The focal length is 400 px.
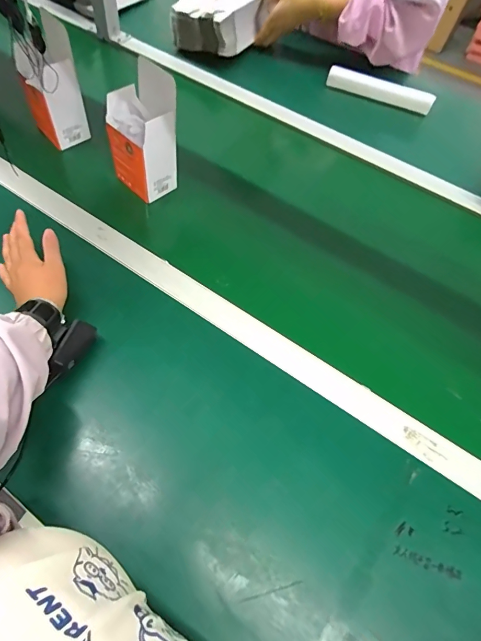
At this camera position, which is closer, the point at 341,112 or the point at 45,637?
the point at 45,637

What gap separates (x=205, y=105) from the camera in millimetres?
966

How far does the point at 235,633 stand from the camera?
1.219 ft

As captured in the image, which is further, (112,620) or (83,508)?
(83,508)

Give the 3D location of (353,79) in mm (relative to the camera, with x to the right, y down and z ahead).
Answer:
(225, -489, 831)

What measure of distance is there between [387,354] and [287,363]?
22.1 centimetres

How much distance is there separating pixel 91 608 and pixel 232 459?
0.252m

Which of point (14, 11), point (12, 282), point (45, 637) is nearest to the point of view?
point (45, 637)

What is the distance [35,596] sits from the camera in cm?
19.8

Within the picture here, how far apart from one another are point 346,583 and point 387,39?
93.0 cm

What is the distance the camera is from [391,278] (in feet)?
2.113

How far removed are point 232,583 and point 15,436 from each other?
25.3 cm

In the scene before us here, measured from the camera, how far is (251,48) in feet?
2.881

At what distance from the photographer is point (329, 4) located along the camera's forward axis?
81.9cm

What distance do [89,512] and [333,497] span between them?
260 millimetres

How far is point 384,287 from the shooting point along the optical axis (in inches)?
25.57

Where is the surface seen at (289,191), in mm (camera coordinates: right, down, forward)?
(140, -374, 1181)

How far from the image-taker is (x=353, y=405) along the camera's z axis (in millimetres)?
495

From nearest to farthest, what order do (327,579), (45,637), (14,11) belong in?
(45,637), (14,11), (327,579)

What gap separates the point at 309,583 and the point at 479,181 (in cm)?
89.0

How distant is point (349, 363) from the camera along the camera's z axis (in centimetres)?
66.4

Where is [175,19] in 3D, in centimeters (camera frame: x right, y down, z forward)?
(-13.5, -62.3, 82.0)
